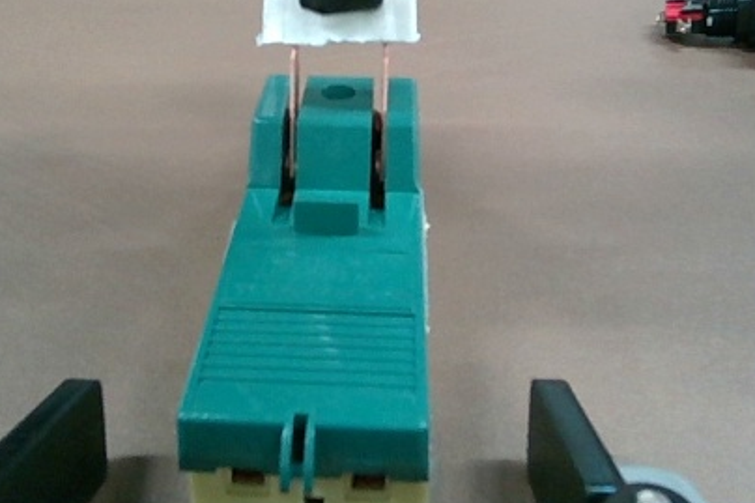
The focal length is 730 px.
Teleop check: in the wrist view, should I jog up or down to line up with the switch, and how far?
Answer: Up 0.030 meters
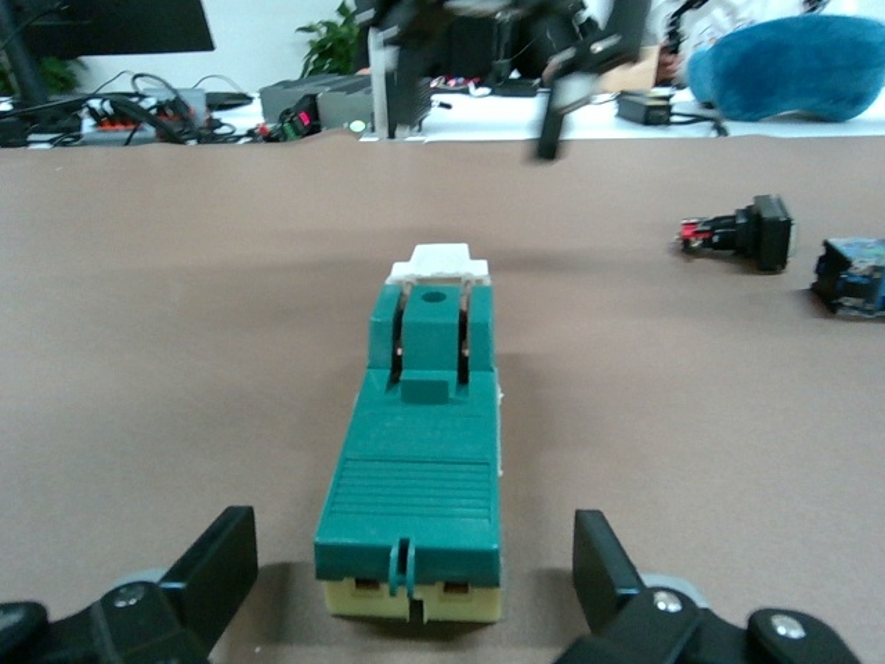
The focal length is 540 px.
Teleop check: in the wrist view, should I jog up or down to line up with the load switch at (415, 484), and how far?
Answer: Up 0.027 meters
